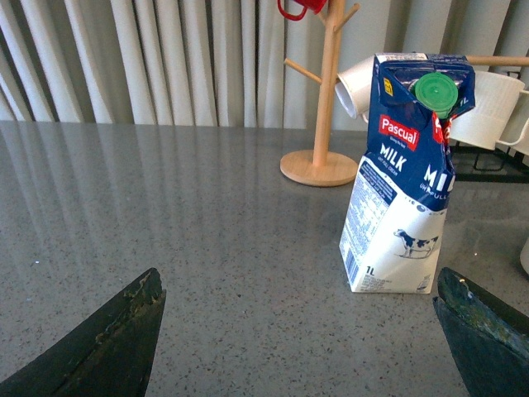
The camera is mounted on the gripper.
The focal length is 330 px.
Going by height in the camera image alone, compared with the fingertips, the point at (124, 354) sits lower.
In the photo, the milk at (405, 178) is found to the right of the gripper.
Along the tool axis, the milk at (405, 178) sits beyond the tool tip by 14.8 centimeters.
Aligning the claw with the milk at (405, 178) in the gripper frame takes 9.8 centimeters right and 3.9 centimeters down.
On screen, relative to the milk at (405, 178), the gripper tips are lower.
